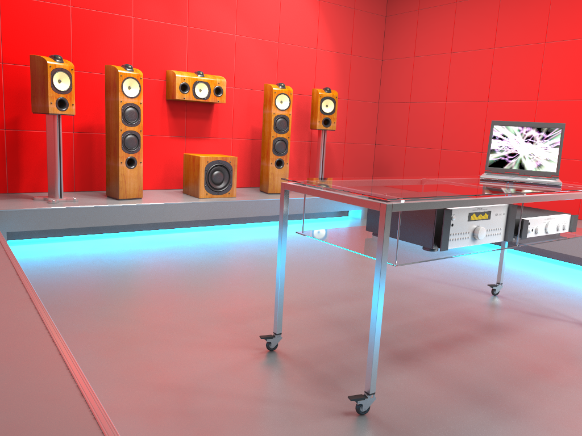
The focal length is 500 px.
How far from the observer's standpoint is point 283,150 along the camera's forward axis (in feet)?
15.8

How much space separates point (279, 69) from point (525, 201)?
3806 millimetres

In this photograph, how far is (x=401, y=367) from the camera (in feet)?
6.32

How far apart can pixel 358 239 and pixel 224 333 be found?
73 cm

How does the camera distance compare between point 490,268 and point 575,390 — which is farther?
point 490,268

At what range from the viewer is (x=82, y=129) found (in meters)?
4.24

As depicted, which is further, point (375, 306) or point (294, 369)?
point (294, 369)

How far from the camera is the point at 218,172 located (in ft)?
14.3

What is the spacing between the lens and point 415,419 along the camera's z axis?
1.58 meters

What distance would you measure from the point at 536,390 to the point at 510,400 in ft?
0.49

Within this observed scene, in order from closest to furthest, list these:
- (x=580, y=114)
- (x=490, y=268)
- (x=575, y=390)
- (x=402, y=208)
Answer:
(x=402, y=208) → (x=575, y=390) → (x=490, y=268) → (x=580, y=114)

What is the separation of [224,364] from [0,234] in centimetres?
154

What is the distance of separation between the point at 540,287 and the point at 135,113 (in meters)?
3.13

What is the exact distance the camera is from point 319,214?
513 cm

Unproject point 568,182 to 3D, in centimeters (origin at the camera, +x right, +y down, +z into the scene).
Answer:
(137, -18, 249)

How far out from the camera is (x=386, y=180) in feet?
6.68

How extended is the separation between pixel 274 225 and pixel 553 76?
9.13ft

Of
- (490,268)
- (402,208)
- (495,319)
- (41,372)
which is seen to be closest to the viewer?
(41,372)

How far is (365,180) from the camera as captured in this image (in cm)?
201

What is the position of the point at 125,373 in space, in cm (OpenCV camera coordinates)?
(-58, 55, 177)

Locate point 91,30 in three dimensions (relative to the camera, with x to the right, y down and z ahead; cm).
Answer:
(-164, -155, 415)

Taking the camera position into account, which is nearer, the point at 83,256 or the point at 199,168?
the point at 83,256

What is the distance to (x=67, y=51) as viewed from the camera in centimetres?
408
